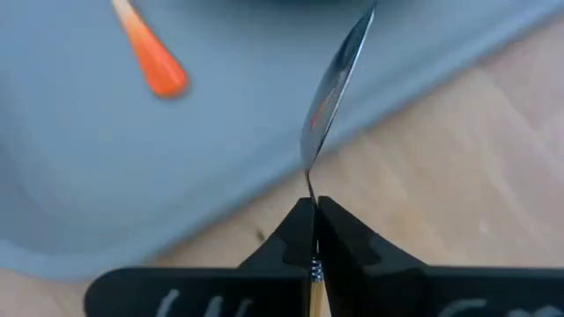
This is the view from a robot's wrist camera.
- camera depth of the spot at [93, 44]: 158 mm
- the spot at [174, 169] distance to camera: 144 mm
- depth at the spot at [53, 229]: 122 mm
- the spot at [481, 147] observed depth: 162 mm
